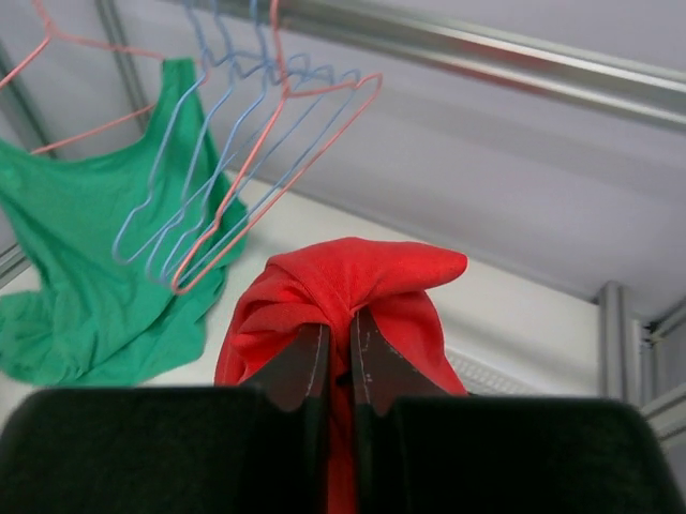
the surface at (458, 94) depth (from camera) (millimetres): 665
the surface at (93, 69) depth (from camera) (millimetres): 837
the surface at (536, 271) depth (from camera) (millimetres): 849
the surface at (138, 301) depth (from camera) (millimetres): 656
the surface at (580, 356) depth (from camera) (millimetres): 724
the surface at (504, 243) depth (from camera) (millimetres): 834
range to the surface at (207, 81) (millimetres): 866
